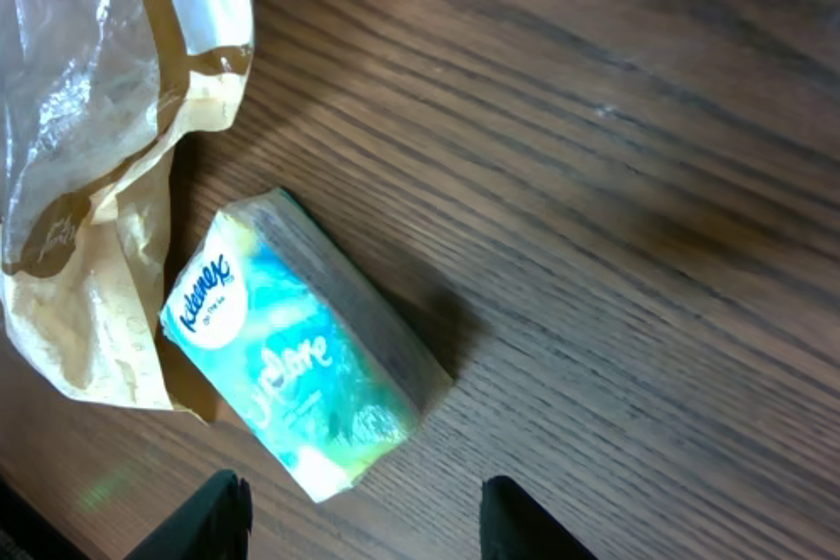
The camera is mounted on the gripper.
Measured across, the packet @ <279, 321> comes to 7.2 centimetres.
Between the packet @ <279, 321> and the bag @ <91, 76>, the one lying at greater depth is the packet.
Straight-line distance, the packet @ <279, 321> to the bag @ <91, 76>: 6.6 centimetres.
